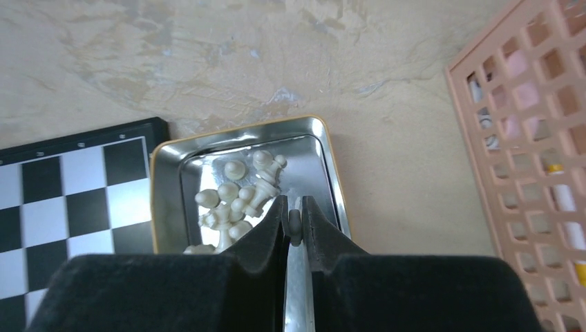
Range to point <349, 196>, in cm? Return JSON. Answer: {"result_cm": 23.3}
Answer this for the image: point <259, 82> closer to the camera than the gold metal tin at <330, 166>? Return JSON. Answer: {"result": false}
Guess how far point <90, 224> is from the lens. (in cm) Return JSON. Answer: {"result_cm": 21.6}
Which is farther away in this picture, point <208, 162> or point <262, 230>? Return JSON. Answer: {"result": "point <208, 162>"}
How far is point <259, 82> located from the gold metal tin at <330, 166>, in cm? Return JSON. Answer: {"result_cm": 9.7}
